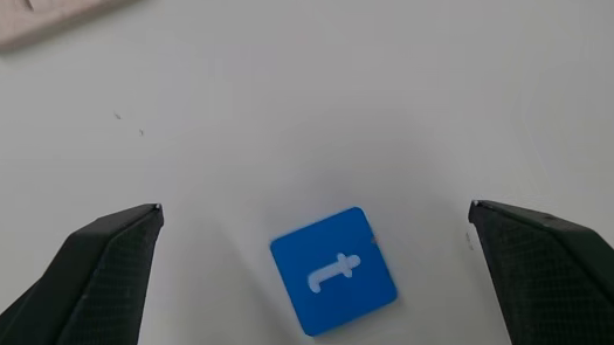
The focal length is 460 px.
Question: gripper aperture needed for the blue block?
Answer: About 3 cm across.

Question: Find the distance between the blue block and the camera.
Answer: 12 cm or so.

